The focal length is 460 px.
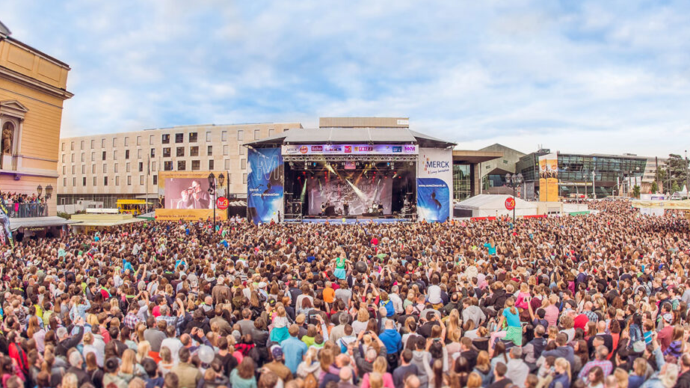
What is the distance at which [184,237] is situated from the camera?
20.2 m

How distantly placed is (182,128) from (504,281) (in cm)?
6406

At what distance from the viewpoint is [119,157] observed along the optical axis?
70.0 meters

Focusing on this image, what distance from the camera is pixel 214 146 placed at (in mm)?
65029

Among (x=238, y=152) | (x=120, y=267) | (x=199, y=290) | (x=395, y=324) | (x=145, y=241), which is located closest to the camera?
(x=395, y=324)

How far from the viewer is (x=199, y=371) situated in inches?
201

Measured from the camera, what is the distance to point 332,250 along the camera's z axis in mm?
15000

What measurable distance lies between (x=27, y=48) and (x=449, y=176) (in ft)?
92.5

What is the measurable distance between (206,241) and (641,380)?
665 inches

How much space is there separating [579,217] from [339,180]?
1716cm

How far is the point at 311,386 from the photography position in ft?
14.8

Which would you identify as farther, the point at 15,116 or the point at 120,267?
the point at 15,116

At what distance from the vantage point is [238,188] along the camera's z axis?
210ft

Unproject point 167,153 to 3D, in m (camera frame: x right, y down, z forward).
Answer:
(-26.07, -6.01, 67.40)

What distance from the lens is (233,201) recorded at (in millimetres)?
46234

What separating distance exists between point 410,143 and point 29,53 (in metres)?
24.0

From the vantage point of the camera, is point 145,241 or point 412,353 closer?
point 412,353

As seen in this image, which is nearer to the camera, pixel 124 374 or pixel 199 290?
pixel 124 374

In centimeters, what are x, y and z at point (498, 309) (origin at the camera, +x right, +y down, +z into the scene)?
(266, 198, 796)

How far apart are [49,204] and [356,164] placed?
20188 mm

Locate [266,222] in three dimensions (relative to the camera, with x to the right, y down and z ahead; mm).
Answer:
(-5384, 1919, 31585)

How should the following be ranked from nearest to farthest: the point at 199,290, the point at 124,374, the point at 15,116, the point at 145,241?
the point at 124,374 < the point at 199,290 < the point at 145,241 < the point at 15,116

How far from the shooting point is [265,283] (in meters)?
9.51
